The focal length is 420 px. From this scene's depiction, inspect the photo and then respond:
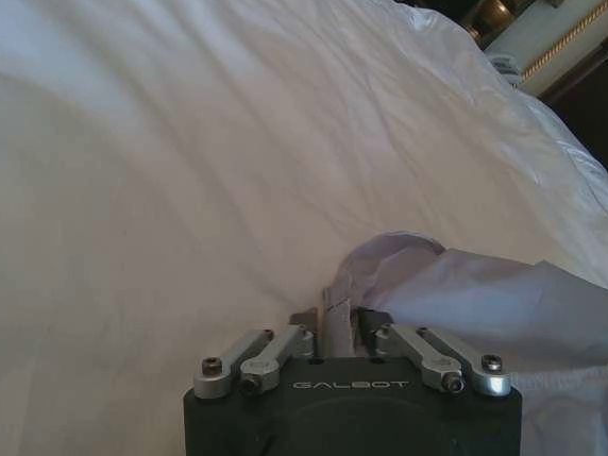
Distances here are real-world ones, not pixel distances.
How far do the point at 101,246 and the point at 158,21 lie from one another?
0.181 metres

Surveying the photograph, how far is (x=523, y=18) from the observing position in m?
2.304

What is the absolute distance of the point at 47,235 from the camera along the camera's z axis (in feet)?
0.502

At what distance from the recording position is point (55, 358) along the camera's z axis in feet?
0.439

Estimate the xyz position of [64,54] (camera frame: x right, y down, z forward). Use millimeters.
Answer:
(-118, -86, 208)

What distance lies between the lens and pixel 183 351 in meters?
0.165

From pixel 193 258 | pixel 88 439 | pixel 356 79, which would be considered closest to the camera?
pixel 88 439

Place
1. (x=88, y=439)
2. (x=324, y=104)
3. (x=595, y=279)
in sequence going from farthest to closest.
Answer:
(x=595, y=279), (x=324, y=104), (x=88, y=439)

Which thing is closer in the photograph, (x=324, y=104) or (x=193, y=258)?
(x=193, y=258)

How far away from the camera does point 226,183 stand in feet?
0.778

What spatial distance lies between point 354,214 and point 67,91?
0.195 meters

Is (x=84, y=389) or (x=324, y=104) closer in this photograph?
(x=84, y=389)

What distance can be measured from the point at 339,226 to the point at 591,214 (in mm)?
757

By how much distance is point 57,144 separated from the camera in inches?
6.98

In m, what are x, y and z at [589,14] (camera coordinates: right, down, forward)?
(1.408, -1.055, 2.003)

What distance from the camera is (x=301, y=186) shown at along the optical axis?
11.20 inches

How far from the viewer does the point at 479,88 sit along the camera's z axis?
110.0 cm

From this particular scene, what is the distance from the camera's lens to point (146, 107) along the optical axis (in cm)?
22.6

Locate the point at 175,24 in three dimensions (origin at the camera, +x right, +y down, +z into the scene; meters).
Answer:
(-0.088, -0.139, 0.287)

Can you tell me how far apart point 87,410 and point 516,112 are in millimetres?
1133

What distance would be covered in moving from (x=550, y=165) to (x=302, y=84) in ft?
2.467

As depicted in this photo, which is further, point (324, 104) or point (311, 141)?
point (324, 104)

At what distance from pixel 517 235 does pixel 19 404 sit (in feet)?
1.797
